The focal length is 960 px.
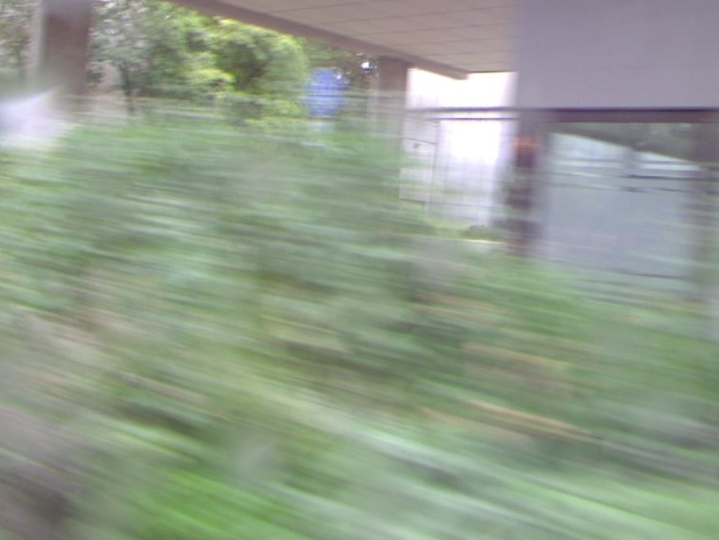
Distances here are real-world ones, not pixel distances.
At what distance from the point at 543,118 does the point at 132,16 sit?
20.8m

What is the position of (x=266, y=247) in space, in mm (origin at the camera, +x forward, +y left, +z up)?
(4202, 382, 98)

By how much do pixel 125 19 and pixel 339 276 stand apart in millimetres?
25866

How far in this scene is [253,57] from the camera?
31156 mm

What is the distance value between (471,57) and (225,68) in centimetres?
948

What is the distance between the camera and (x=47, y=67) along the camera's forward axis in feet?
64.5

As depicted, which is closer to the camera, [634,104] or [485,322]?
[485,322]

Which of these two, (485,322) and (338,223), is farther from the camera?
(338,223)

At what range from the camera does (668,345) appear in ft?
10.1

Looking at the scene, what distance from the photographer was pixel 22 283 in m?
4.31

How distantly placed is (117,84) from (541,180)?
906 inches

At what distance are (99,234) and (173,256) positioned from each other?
616 millimetres

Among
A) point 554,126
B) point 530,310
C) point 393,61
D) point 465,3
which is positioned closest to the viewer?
point 530,310

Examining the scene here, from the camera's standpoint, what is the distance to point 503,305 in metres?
3.24

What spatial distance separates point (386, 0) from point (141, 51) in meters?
9.76

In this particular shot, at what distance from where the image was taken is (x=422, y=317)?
4082 mm

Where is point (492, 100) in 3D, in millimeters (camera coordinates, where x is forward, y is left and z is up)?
(53775, -7566, 9281)

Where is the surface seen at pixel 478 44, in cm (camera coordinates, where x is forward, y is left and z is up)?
(2336, -297, 536)

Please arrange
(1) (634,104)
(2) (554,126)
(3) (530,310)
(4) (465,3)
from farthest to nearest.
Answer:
(4) (465,3), (2) (554,126), (1) (634,104), (3) (530,310)

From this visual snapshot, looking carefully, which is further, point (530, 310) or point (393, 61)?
point (393, 61)

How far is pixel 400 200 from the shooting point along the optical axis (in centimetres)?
385

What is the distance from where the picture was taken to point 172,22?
1074 inches

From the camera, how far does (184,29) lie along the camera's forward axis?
30.1 metres
